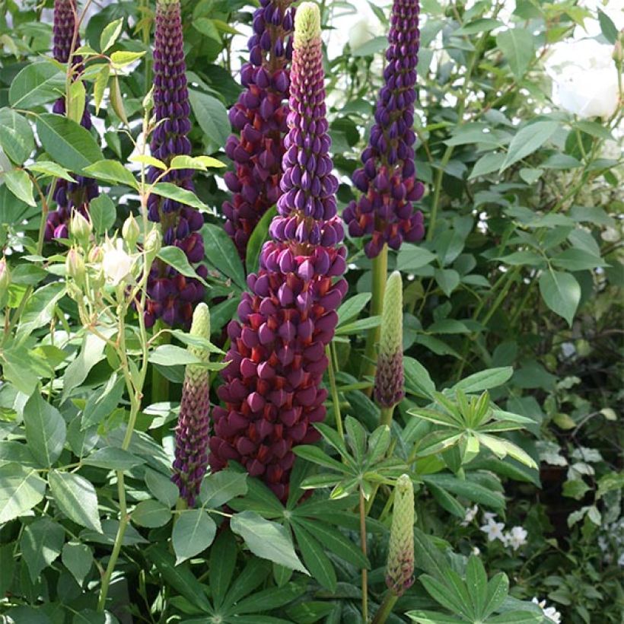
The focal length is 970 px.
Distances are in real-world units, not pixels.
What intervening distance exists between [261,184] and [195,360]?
412 millimetres

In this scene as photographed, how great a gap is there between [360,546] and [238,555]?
16 cm

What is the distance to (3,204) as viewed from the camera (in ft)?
3.96

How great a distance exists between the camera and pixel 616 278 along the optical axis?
1.96 meters

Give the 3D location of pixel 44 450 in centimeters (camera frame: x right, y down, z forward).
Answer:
(-26, 14, 96)

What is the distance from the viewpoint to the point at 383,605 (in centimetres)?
116

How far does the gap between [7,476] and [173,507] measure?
30cm

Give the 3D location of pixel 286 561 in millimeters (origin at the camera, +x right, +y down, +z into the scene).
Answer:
(-25, 247, 958)

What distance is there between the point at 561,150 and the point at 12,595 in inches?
54.5

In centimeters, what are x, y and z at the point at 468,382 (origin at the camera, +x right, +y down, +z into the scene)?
(21, 9, 129)

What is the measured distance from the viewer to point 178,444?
105cm

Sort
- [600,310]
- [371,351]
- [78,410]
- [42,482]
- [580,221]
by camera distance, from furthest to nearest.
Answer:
[600,310], [580,221], [371,351], [78,410], [42,482]

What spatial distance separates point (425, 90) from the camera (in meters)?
2.14

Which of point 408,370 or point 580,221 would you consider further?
point 580,221

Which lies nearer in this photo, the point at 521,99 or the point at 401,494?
the point at 401,494

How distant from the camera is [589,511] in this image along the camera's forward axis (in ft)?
6.43

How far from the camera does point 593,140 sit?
5.93ft

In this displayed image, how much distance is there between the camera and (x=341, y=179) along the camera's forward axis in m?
2.06

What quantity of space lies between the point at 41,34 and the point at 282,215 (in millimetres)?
797

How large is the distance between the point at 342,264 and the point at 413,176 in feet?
1.21

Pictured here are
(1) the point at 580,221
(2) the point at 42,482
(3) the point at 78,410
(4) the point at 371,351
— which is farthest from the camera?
(1) the point at 580,221

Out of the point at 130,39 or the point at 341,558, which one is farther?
the point at 130,39

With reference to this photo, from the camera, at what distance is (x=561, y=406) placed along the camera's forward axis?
7.70 feet
